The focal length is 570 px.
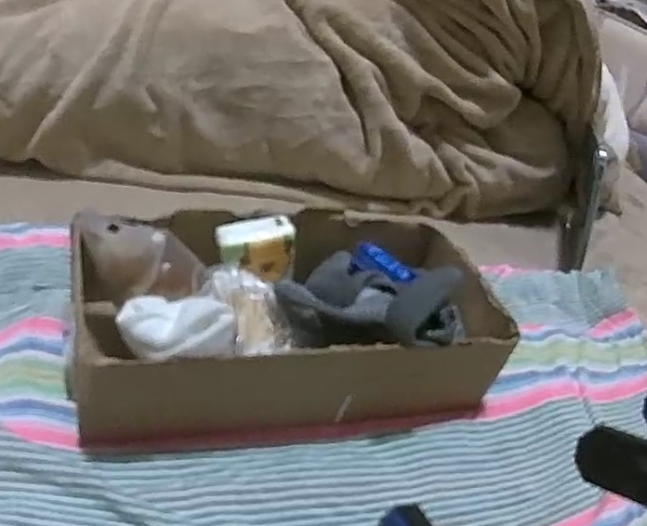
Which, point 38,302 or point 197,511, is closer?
point 197,511

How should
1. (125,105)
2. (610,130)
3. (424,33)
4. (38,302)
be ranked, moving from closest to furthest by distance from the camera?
(38,302), (125,105), (424,33), (610,130)

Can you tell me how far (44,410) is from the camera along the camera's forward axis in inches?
10.54

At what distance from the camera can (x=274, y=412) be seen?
0.292 m

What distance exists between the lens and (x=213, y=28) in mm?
531

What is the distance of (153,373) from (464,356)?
0.173 m

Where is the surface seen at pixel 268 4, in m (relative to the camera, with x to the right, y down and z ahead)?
(-0.045, -0.289, 0.590)

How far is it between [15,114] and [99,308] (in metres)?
0.316

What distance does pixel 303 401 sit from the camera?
0.963 feet

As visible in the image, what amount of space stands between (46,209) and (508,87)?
522mm

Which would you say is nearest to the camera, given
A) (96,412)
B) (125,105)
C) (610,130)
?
(96,412)

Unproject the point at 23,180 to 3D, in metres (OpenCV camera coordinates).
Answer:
(-0.283, -0.089, 0.495)

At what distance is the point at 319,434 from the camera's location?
0.312 meters

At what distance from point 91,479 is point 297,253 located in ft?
0.675

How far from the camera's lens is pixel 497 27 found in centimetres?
59.8

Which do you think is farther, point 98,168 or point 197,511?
point 98,168

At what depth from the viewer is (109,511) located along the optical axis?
0.756ft

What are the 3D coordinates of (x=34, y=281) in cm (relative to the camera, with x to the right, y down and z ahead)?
(-19.1, 0.8, 34.7)

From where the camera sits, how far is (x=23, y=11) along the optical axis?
1.615 ft

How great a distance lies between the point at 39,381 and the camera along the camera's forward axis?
282mm

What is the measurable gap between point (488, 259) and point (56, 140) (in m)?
0.467

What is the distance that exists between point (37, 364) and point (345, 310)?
177 millimetres

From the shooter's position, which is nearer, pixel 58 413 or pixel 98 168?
pixel 58 413
